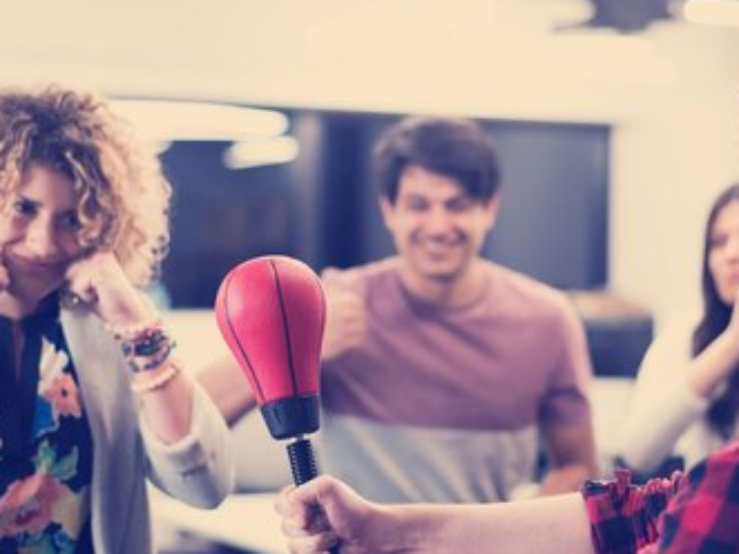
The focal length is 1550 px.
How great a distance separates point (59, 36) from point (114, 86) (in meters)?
0.34

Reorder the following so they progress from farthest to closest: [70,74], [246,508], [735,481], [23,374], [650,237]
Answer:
[650,237]
[70,74]
[246,508]
[23,374]
[735,481]

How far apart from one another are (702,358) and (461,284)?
0.44 m

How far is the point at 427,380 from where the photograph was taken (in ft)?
8.76

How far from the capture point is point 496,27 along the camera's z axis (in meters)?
8.44

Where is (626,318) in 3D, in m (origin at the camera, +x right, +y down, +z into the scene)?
(1.33, 0.21, 7.98)

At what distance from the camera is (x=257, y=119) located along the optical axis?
26.6ft

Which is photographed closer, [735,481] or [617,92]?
[735,481]

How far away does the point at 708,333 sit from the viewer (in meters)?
2.83

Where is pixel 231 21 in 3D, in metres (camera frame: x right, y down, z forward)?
(-0.69, -1.27, 7.81)

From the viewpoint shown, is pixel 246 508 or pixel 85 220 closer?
pixel 85 220

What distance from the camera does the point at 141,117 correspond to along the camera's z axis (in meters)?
7.68

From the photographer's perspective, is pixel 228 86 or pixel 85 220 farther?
pixel 228 86

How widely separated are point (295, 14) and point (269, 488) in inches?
157

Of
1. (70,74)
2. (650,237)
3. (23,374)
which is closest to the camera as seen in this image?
(23,374)

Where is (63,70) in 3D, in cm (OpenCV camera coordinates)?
(-143, -97, 737)

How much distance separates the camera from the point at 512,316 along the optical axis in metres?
2.78

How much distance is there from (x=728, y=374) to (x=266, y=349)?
149 centimetres

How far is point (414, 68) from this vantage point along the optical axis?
8225mm

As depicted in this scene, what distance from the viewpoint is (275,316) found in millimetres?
1437

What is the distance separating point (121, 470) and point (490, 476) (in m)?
0.89

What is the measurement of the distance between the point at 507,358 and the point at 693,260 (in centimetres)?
569

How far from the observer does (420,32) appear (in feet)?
26.1
